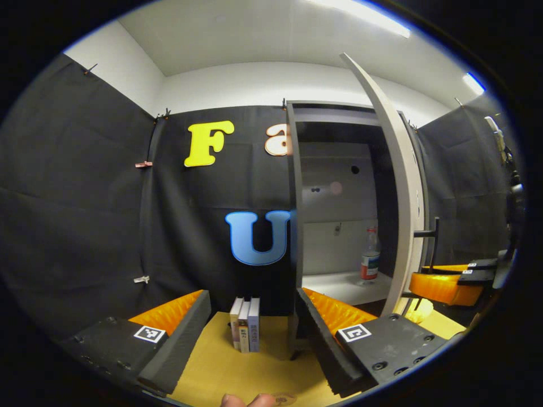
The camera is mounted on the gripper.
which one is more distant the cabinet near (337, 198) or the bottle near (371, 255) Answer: the cabinet
